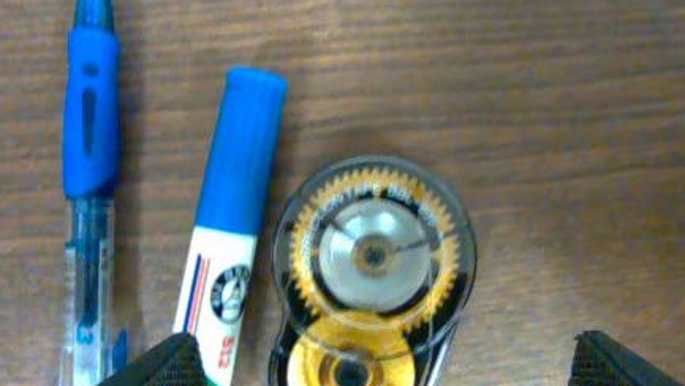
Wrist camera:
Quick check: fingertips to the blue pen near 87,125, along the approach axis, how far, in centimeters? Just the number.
4.2
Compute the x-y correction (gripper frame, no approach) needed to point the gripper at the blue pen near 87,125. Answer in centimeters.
left 7.1, up 3.0
